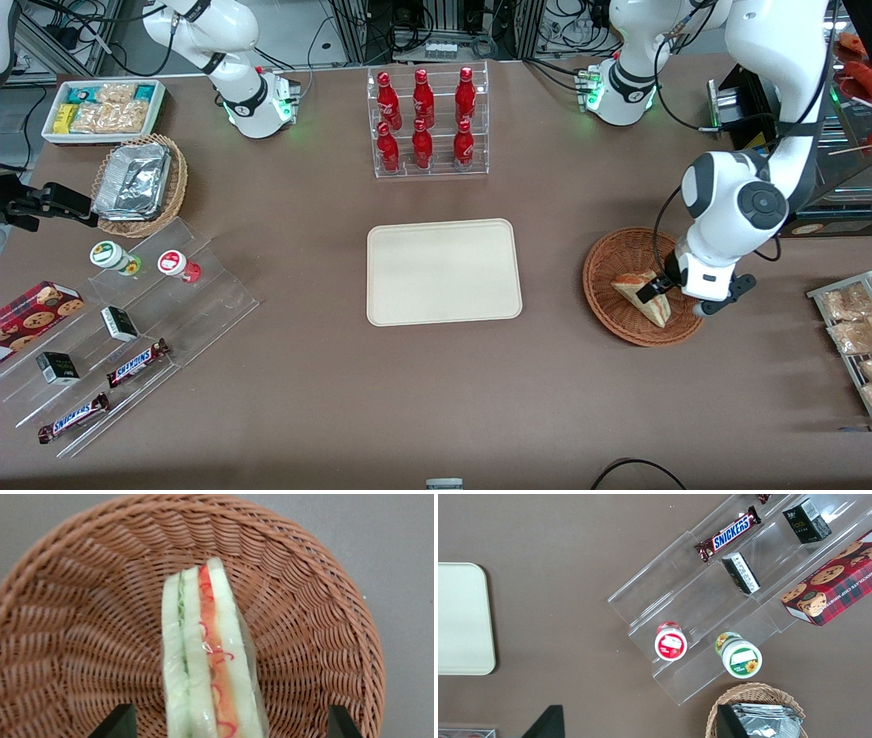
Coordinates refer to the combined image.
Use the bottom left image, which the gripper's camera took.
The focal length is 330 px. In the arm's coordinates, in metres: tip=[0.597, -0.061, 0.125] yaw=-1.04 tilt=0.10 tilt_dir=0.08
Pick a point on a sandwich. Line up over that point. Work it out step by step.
Sandwich: at (207, 686)
Where the gripper would land: (235, 703)
Gap right in the image ≈ -0.015 m
Gap up in the image ≈ 0.009 m
Image right, in the arm's axes = (cos(yaw), sin(yaw)) = (cos(-1.04), sin(-1.04)) = (0.506, -0.862)
Image up, in the arm's axes = (-sin(yaw), cos(yaw)) = (0.862, 0.506)
Move = gap right × image right + gap up × image up = -0.015 × (0.506, -0.862) + 0.009 × (0.862, 0.506) = (0.000, 0.017) m
Goal = tip + move = (0.597, -0.061) + (0.000, 0.017) = (0.597, -0.044) m
Distance to move = √(0.000² + 0.017²) = 0.017 m
Lined up before moving (within 0.02 m)? 0.017 < 0.02, so yes
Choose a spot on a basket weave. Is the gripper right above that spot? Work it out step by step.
Basket weave: at (80, 626)
Where the gripper would land: (235, 703)
Gap right in the image ≈ -0.129 m
Gap up in the image ≈ 0.028 m
Image right, in the arm's axes = (cos(yaw), sin(yaw)) = (cos(-1.04), sin(-1.04)) = (0.506, -0.862)
Image up, in the arm's axes = (-sin(yaw), cos(yaw)) = (0.862, 0.506)
Move = gap right × image right + gap up × image up = -0.129 × (0.506, -0.862) + 0.028 × (0.862, 0.506) = (-0.041, 0.125) m
Goal = tip + move = (0.597, -0.061) + (-0.041, 0.125) = (0.556, 0.064) m
Distance to move = √((-0.041)² + 0.125²) = 0.132 m
Lined up (within 0.02 m)? 0.132 ≥ 0.02, so no
